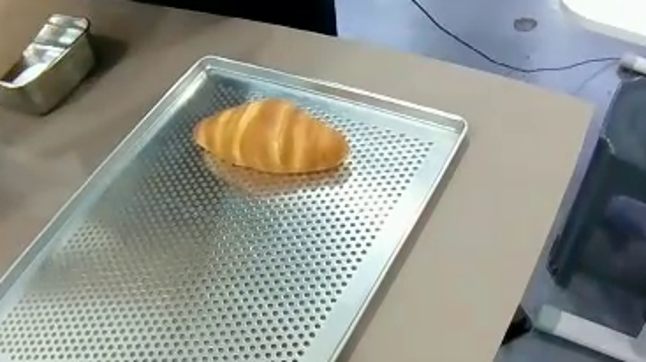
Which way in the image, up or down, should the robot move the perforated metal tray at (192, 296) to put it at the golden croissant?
Up.
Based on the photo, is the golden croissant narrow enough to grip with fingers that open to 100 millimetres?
Yes.
